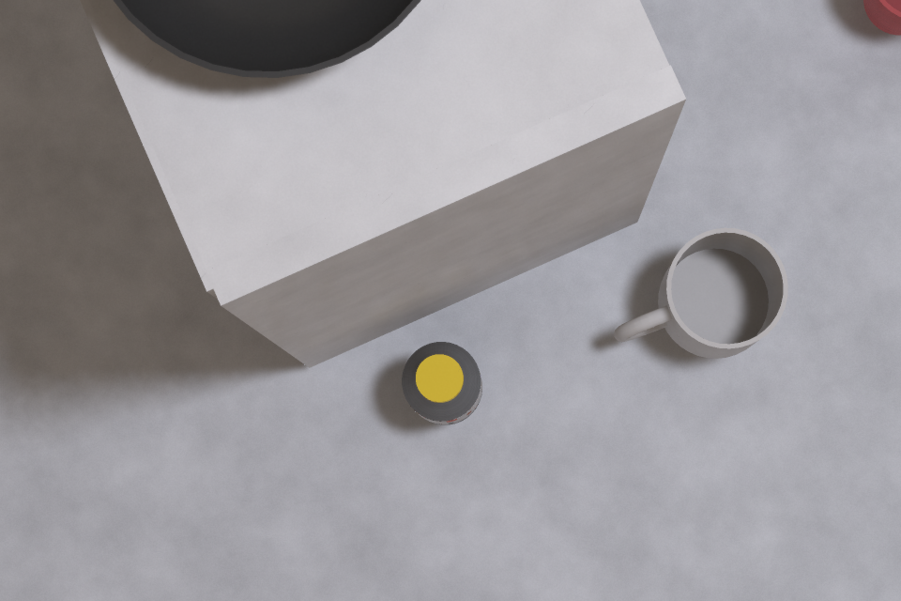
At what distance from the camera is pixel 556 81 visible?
1183mm

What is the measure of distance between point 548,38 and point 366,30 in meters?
0.091

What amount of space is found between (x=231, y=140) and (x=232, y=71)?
0.055 metres

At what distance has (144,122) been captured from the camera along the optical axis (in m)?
1.187

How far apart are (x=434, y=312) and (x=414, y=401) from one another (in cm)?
10.5

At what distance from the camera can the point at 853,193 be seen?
1.672 m

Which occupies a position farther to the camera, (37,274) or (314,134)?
(37,274)

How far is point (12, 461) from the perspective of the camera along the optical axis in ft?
5.488

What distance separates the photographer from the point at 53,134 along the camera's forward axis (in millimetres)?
1691

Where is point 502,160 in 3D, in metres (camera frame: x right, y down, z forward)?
(0.025, -0.067, 1.180)

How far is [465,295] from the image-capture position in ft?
5.411

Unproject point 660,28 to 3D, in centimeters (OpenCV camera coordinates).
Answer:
(14.3, -18.5, 168.6)

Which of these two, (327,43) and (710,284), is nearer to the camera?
(327,43)

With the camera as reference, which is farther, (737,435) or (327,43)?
(737,435)

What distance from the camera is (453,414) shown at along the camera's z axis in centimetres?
158.4

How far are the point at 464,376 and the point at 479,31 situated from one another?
16.68 inches

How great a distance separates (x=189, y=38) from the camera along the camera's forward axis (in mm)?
1161
